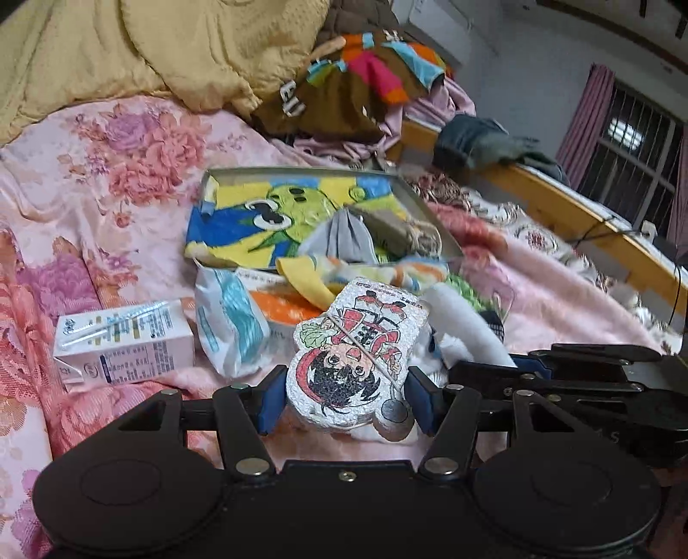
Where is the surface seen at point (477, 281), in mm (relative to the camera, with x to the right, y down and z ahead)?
(162, -20, 380)

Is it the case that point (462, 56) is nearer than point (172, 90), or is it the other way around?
point (172, 90)

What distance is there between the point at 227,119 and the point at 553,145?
2752 mm

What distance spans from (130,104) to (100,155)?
0.184 meters

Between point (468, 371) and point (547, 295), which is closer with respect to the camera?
point (468, 371)

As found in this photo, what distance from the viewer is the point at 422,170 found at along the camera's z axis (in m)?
0.620

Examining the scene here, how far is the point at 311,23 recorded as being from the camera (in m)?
0.647

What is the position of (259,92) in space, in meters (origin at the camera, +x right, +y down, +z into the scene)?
(-0.224, -0.520, 0.674)

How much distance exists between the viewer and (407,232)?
425 mm

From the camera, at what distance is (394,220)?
45.2 centimetres

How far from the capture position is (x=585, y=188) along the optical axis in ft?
7.140

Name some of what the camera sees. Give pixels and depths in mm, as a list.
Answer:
- tan quilt (185, 47): 597 mm
- yellow-and-blue cartoon towel (258, 215): 452 mm
- white milk carton (125, 344): 183 mm
- pink floral satin cover (129, 142): 481 mm
- shallow rectangular metal tin (434, 219): 503 mm
- cartoon girl (357, 344): 161 mm

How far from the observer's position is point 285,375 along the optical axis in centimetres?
14.8

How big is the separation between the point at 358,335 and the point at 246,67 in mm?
895

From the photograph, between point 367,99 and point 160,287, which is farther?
point 367,99

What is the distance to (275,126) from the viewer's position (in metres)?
0.682

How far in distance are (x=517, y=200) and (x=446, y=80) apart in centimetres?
49.8

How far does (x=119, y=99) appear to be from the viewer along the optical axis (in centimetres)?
48.2
